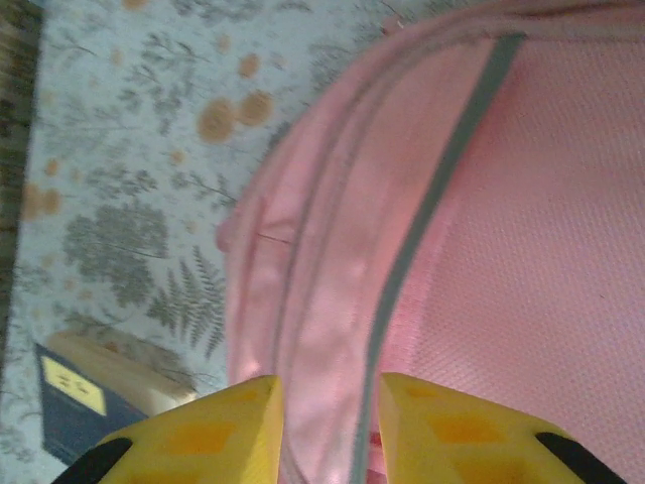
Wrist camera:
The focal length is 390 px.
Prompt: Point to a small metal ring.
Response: small metal ring not found

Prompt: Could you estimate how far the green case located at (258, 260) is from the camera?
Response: can't see any green case

